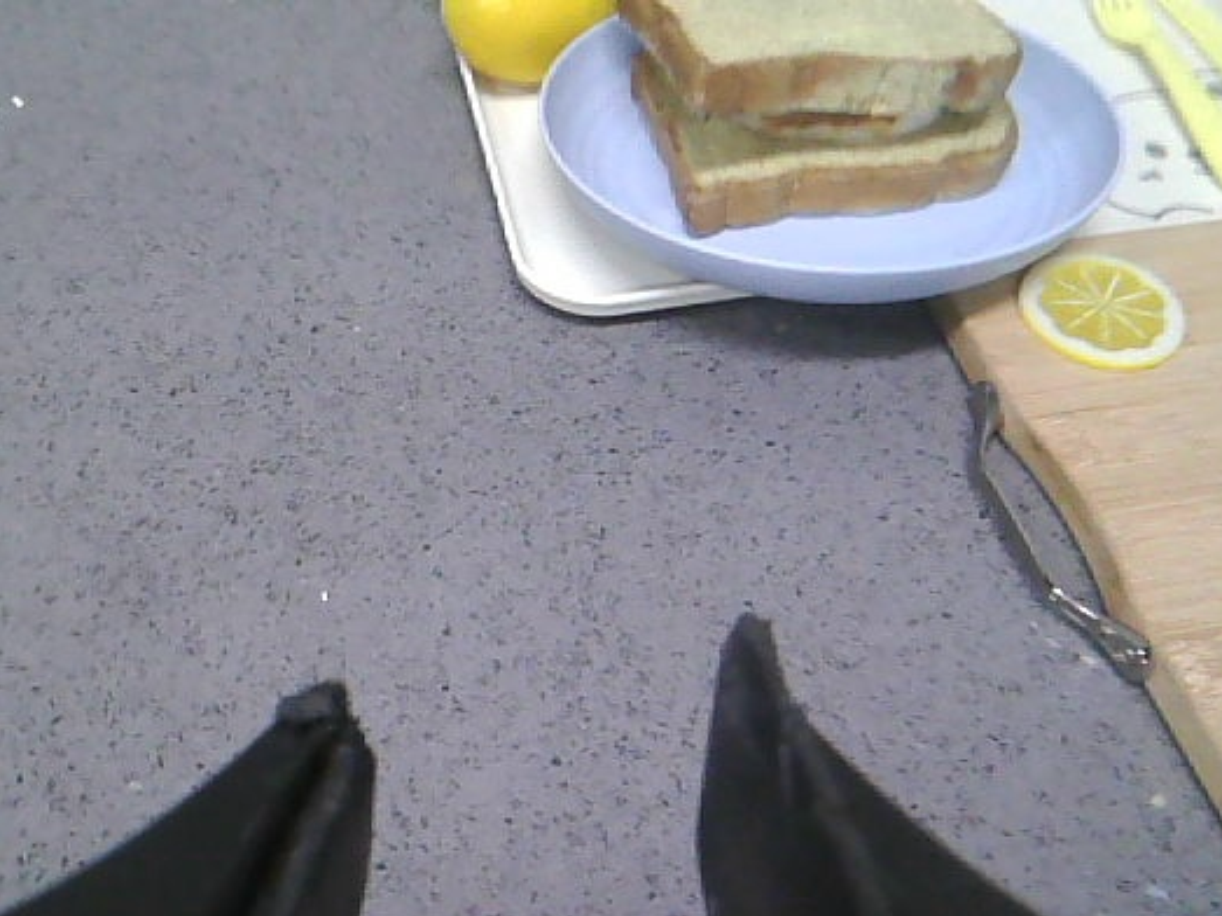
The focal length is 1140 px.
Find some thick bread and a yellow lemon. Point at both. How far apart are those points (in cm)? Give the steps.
Thick bread: at (734, 176), depth ≈ 42.9 cm
Yellow lemon: at (1094, 304), depth ≈ 41.5 cm
Difference across the image ≈ 13.7 cm
Depth difference = 42.9 - 41.5 = 1.4 cm
Distance = √(difference across the image² + depth difference²) = √(13.7² + 1.4²) = 13.8 cm
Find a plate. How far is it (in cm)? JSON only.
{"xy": [599, 134], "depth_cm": 48.5}
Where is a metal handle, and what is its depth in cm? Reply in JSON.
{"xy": [1125, 648], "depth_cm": 33.8}
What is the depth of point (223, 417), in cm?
40.5
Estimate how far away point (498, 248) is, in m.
0.463
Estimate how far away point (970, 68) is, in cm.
42.0
